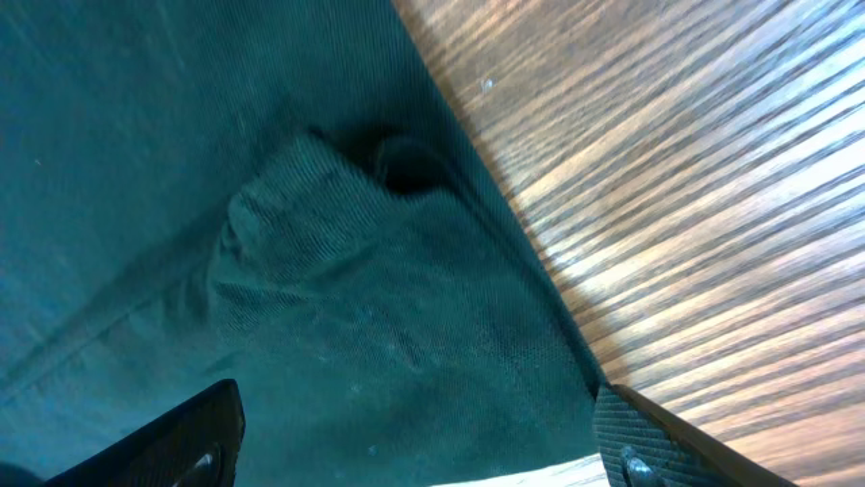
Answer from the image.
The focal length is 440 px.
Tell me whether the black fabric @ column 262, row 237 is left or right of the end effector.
Left.

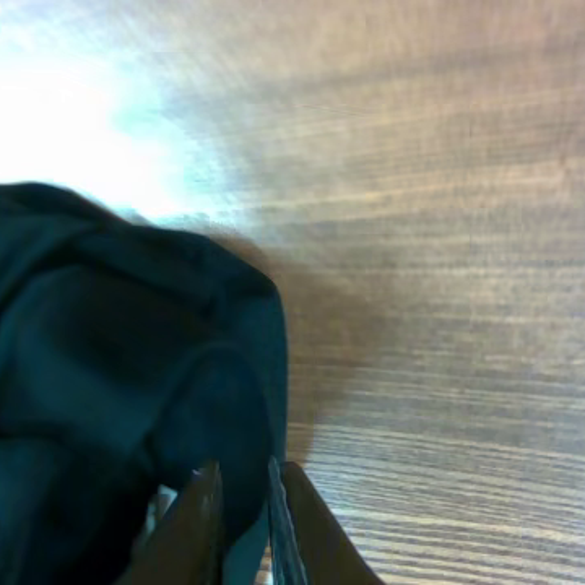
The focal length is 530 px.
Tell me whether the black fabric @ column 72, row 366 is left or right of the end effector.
Left.

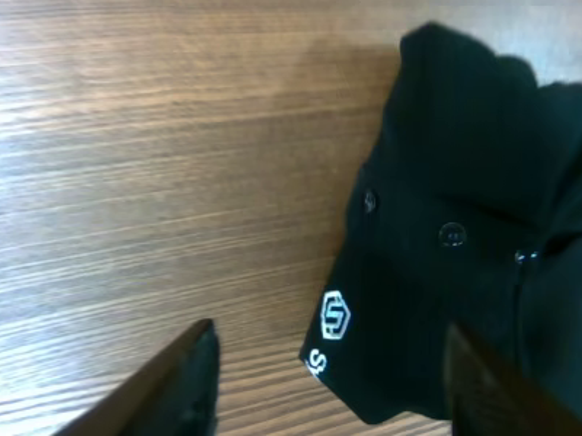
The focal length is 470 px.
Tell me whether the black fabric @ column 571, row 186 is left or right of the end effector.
Right.

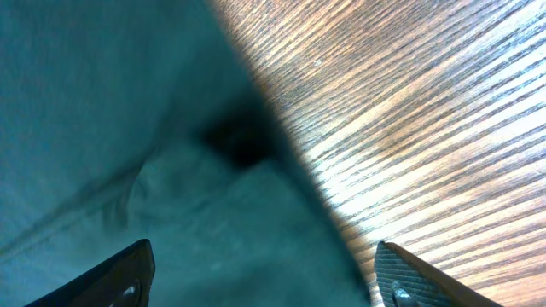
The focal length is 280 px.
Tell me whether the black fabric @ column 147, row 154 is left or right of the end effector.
Left.

